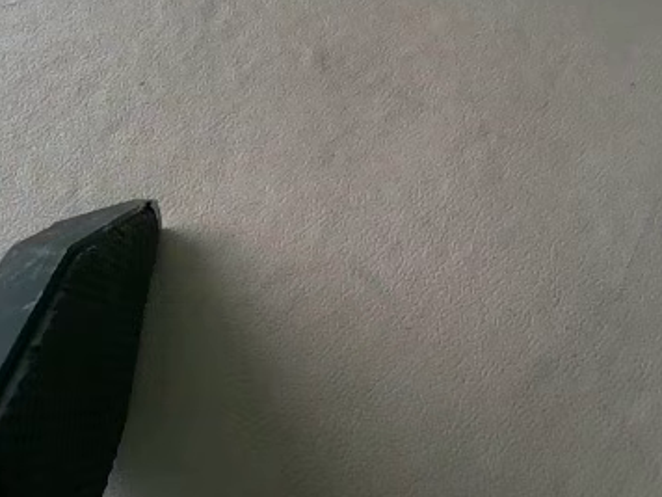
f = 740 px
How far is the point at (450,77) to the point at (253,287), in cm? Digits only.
4.8
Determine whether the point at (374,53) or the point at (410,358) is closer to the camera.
point at (410,358)
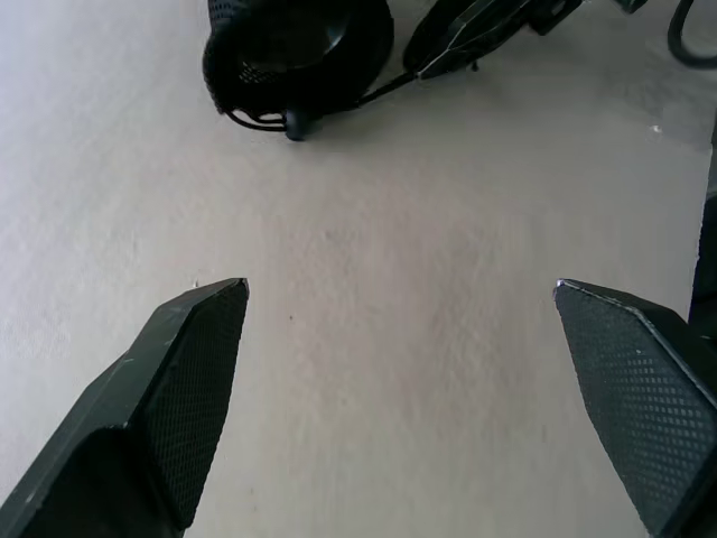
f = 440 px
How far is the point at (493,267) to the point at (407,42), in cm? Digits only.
11.9
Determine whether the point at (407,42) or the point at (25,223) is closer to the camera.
point at (25,223)
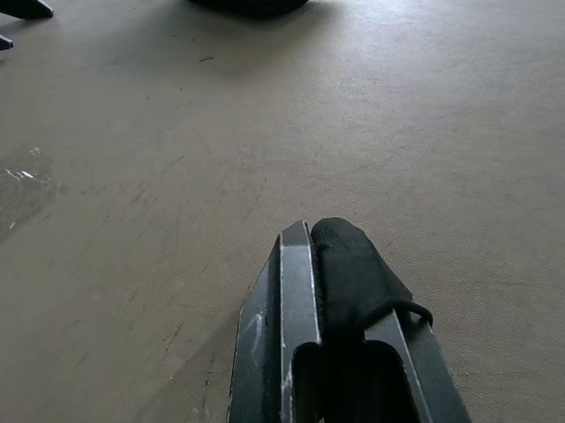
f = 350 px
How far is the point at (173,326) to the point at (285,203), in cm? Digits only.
5.8
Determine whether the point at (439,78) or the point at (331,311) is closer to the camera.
point at (331,311)
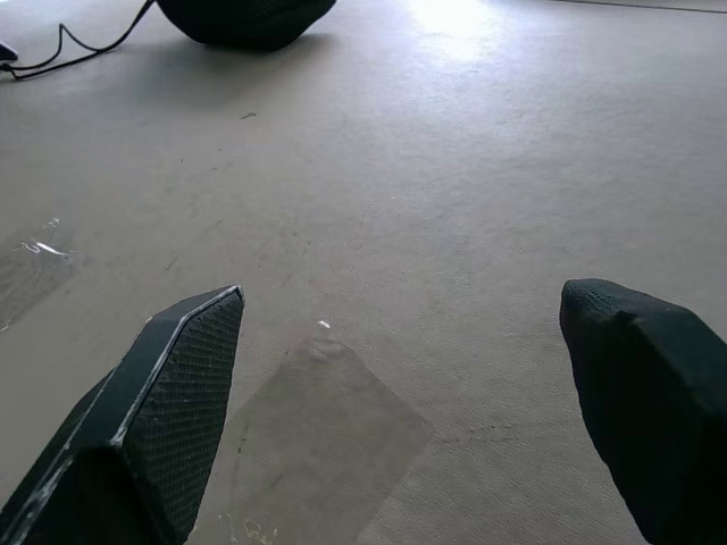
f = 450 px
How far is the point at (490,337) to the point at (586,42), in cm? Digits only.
20.3
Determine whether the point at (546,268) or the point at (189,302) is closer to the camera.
point at (189,302)
